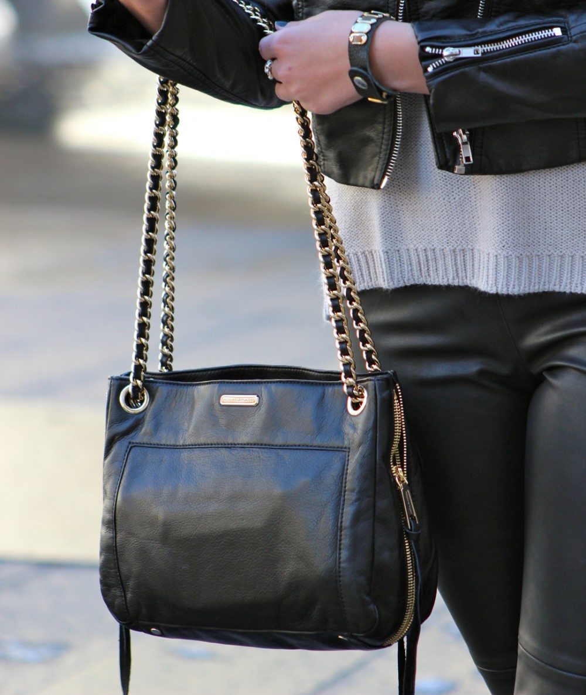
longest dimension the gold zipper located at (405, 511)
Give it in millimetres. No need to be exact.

roughly 185 millimetres

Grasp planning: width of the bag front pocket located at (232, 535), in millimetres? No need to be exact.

roughly 166 millimetres

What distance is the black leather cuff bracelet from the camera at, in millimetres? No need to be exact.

roughly 1050 millimetres

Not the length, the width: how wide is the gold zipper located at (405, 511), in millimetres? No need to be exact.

roughly 9 millimetres

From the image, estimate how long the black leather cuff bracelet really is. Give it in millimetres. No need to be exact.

roughly 63 millimetres

